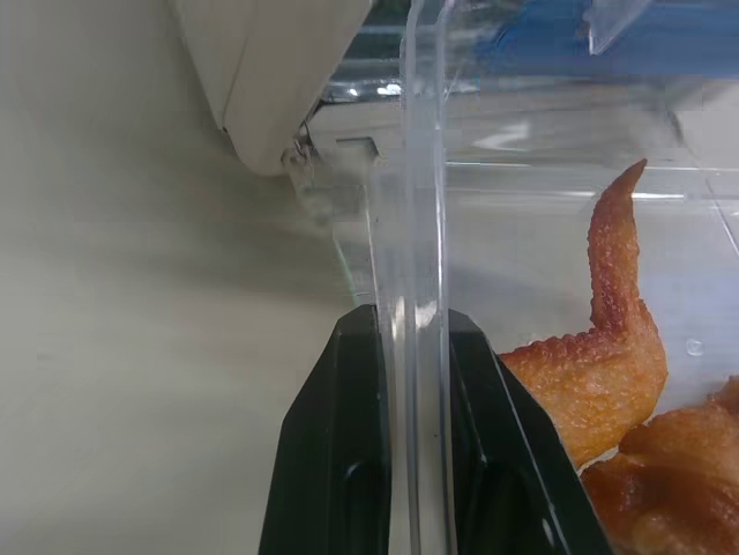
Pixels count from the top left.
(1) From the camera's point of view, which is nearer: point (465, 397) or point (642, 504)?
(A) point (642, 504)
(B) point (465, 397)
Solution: B
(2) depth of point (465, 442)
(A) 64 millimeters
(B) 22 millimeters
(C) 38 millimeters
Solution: A
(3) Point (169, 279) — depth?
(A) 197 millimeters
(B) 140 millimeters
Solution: B
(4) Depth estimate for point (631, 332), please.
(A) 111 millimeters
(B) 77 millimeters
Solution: A
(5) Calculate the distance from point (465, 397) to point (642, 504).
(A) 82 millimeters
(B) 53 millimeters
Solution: A
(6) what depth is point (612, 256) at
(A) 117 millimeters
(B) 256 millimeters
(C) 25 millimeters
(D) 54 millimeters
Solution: A
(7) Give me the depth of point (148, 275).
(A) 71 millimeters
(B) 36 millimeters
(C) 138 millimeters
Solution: C
